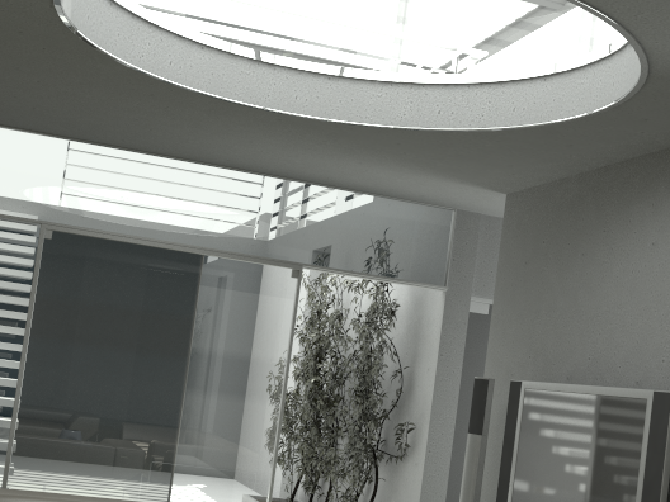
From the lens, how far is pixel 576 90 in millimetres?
5361

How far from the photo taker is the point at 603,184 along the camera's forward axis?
6259mm

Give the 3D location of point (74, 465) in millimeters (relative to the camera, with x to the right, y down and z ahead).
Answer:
(-1710, 1410, 7283)

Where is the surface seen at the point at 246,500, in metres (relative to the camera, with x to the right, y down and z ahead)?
(-0.60, 1.70, 7.60)

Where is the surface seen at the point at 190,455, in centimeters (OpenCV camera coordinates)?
(-97, 138, 751)

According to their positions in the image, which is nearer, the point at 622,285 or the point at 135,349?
the point at 622,285

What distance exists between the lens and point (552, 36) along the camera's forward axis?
16.7ft

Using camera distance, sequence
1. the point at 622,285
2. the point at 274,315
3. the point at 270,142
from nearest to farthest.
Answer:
the point at 622,285 → the point at 270,142 → the point at 274,315

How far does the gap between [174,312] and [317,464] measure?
7.60 feet

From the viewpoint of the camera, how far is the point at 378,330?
8.62 meters

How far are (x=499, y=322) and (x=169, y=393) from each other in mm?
2240

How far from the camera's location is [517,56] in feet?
17.9

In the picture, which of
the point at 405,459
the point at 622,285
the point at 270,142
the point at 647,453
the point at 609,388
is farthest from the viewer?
the point at 405,459

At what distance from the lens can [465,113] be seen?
19.2 feet

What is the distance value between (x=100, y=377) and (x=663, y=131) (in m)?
3.94

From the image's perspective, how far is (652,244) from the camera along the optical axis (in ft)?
18.6

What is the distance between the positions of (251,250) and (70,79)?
224 cm

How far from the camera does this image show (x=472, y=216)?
8287 mm

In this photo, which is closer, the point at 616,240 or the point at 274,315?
the point at 616,240

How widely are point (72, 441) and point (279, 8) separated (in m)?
3.48

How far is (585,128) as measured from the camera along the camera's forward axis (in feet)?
18.2

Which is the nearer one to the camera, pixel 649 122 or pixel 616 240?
pixel 649 122

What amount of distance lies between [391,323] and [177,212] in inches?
72.0
